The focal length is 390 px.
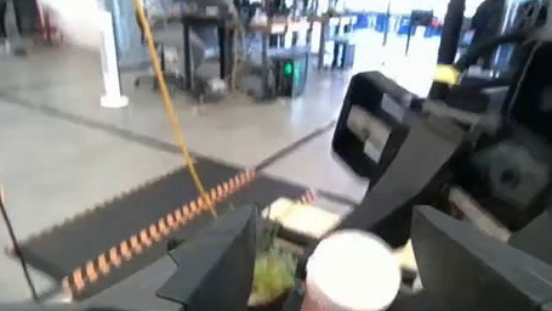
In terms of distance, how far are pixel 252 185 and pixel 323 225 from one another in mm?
1940

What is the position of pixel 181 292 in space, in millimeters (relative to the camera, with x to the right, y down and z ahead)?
(-15, 22, 63)

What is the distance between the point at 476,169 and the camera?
16.1 centimetres

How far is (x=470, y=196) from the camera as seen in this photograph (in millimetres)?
162

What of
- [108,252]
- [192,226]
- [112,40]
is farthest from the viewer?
[112,40]

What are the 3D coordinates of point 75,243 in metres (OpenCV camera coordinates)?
(-0.976, 0.431, 1.963)

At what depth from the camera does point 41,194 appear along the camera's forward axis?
2.386 m

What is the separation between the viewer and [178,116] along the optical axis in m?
3.839

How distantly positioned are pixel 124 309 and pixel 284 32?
4.832 meters

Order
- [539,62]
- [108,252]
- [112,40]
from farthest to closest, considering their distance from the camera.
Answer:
1. [112,40]
2. [108,252]
3. [539,62]

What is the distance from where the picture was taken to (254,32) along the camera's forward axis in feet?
14.237

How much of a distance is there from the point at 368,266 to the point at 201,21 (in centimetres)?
428.3

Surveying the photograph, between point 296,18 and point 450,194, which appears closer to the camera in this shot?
point 450,194

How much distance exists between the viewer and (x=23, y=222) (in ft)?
6.960

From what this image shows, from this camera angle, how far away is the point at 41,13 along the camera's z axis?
578.3 centimetres

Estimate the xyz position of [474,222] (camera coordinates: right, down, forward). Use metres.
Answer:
(0.082, 0.028, 0.157)

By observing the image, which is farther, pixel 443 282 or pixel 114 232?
pixel 114 232

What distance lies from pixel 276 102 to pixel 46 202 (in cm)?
261.7

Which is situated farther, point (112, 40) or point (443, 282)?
point (112, 40)

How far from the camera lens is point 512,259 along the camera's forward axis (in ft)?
0.228

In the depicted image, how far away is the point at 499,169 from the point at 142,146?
3.175 m

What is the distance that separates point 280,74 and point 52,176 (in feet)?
8.887

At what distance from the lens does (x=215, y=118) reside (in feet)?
12.534
